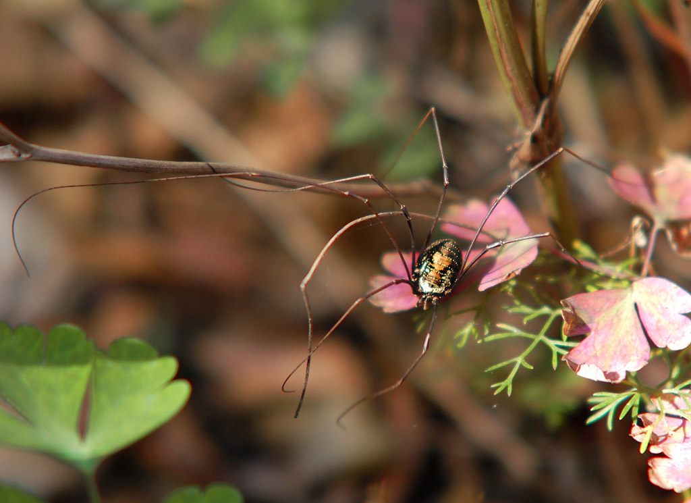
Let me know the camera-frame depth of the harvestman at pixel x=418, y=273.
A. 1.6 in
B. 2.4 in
B. 2.4 in
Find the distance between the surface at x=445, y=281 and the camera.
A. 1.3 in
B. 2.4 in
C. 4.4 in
B. 2.4 in
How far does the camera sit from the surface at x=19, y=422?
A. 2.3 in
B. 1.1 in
A. 2.3 in
